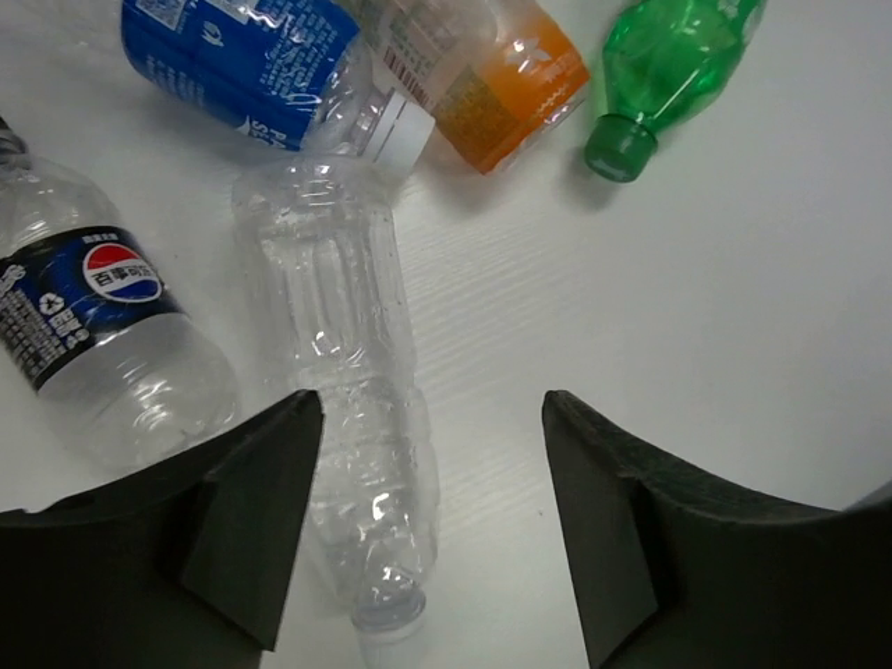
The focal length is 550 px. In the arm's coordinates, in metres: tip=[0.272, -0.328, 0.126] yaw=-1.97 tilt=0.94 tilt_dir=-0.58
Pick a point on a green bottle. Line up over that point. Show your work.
Green bottle: pixel (669, 63)
Going straight down, the gripper lands at: (380, 382)
Offset right in the picture: about 0.127 m
Offset up in the picture: about 0.146 m
Picture right, in the arm's axes = (cos(yaw), sin(yaw)) = (cos(-1.97), sin(-1.97)) = (-0.389, -0.921)
Picture up, in the arm's axes = (-sin(yaw), cos(yaw)) = (0.921, -0.389)
Move = offset right * picture right + offset up * picture up = 0.127 * (-0.389, -0.921) + 0.146 * (0.921, -0.389) = (0.085, -0.174) m
Target = tip + move = (0.272, -0.328) + (0.085, -0.174) = (0.357, -0.502) m
Distance to move = sqrt(0.085^2 + (-0.174)^2) = 0.194 m
Lined up to begin with (within 0.02 m)? 0.194 >= 0.02, so no
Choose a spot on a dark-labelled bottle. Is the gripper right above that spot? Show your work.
Dark-labelled bottle: pixel (98, 321)
Going straight down, the gripper lands at: (380, 382)
Offset right in the picture: about -0.103 m
Offset up in the picture: about 0.025 m
Picture right, in the arm's axes = (cos(yaw), sin(yaw)) = (cos(-1.97), sin(-1.97)) = (-0.389, -0.921)
Picture up, in the arm's axes = (-sin(yaw), cos(yaw)) = (0.921, -0.389)
Move = offset right * picture right + offset up * picture up = -0.103 * (-0.389, -0.921) + 0.025 * (0.921, -0.389) = (0.063, 0.085) m
Target = tip + move = (0.272, -0.328) + (0.063, 0.085) = (0.335, -0.243) m
Distance to move = sqrt(0.063^2 + 0.085^2) = 0.106 m
Lined up (within 0.02 m)? 0.106 >= 0.02, so no
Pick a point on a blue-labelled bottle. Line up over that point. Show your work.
Blue-labelled bottle: pixel (239, 57)
Going straight down, the gripper lands at: (380, 382)
Offset right in the picture: about -0.056 m
Offset up in the picture: about 0.118 m
Picture right, in the arm's axes = (cos(yaw), sin(yaw)) = (cos(-1.97), sin(-1.97)) = (-0.389, -0.921)
Picture up, in the arm's axes = (-sin(yaw), cos(yaw)) = (0.921, -0.389)
Move = offset right * picture right + offset up * picture up = -0.056 * (-0.389, -0.921) + 0.118 * (0.921, -0.389) = (0.130, 0.006) m
Target = tip + move = (0.272, -0.328) + (0.130, 0.006) = (0.402, -0.322) m
Distance to move = sqrt(0.130^2 + 0.006^2) = 0.130 m
Lined up to begin with (within 0.02 m)? 0.130 >= 0.02, so no
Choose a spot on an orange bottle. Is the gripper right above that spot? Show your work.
Orange bottle: pixel (495, 84)
Going straight down, the gripper lands at: (380, 382)
Offset right in the picture: about 0.038 m
Offset up in the picture: about 0.119 m
Picture right, in the arm's axes = (cos(yaw), sin(yaw)) = (cos(-1.97), sin(-1.97)) = (-0.389, -0.921)
Picture up, in the arm's axes = (-sin(yaw), cos(yaw)) = (0.921, -0.389)
Move = offset right * picture right + offset up * picture up = 0.038 * (-0.389, -0.921) + 0.119 * (0.921, -0.389) = (0.095, -0.081) m
Target = tip + move = (0.272, -0.328) + (0.095, -0.081) = (0.367, -0.409) m
Distance to move = sqrt(0.095^2 + (-0.081)^2) = 0.125 m
Lined up (within 0.02 m)? 0.125 >= 0.02, so no
